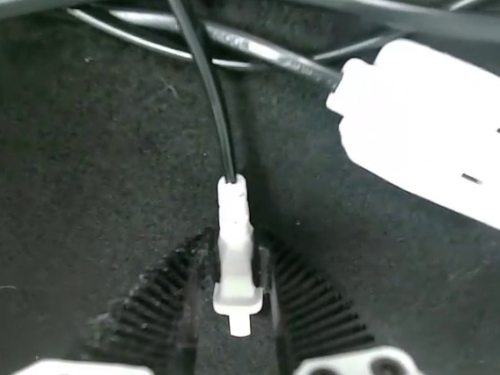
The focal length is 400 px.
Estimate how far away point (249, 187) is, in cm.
12.0
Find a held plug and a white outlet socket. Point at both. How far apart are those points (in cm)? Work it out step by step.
Held plug: at (236, 255), depth: about 11.9 cm
White outlet socket: at (446, 150), depth: about 9.3 cm
Offset across the image: about 5.8 cm
Depth offset = 11.9 - 9.3 = 2.6 cm
Distance = sqrt(offset across the image^2 + depth offset^2) = sqrt(5.8^2 + 2.6^2) = 6.4 cm
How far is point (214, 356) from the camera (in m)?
0.16
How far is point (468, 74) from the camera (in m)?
0.09
